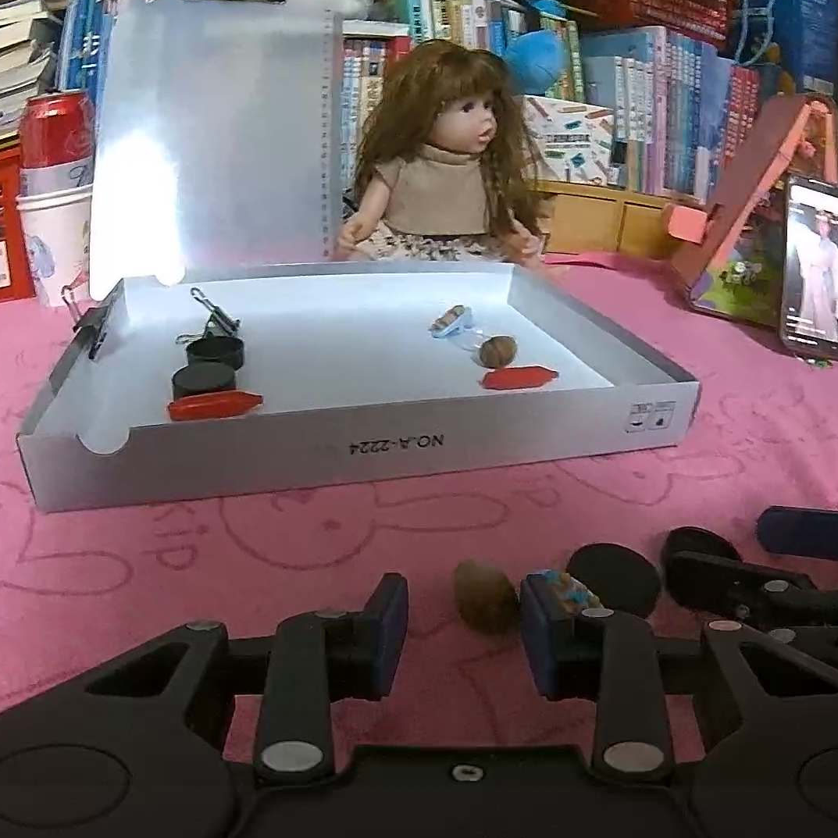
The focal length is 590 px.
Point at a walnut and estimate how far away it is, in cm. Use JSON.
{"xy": [486, 593], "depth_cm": 17.3}
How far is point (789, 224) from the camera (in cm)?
44.3
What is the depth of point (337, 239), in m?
0.480
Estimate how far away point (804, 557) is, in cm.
21.6
